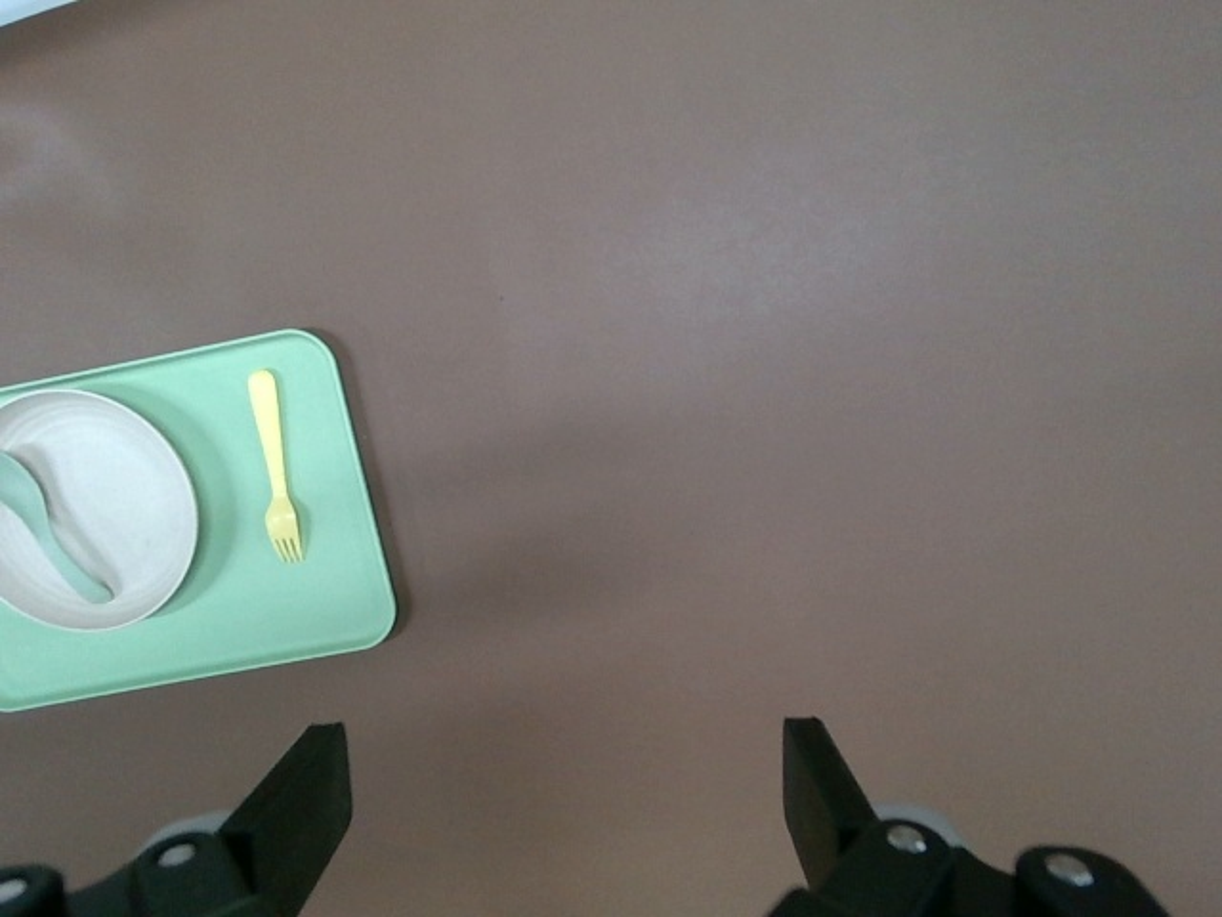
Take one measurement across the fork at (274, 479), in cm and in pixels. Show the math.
Physical size: about 15.6 cm
Opposite edges: (257, 372), (288, 562)
Apparent size = sqrt((288 - 257)^2 + (562 - 372)^2) = 193 px
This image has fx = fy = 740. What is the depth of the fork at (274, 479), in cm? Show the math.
Depth = focal length * physical size / apparent size = 740 * 15.6 / 193 = 59.8 cm
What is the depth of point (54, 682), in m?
0.63
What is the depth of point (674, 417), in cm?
58.5
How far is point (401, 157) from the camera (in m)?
0.56
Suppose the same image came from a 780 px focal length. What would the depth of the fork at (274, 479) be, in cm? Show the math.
Depth = focal length * physical size / apparent size = 780 * 15.6 / 193 = 63.0 cm
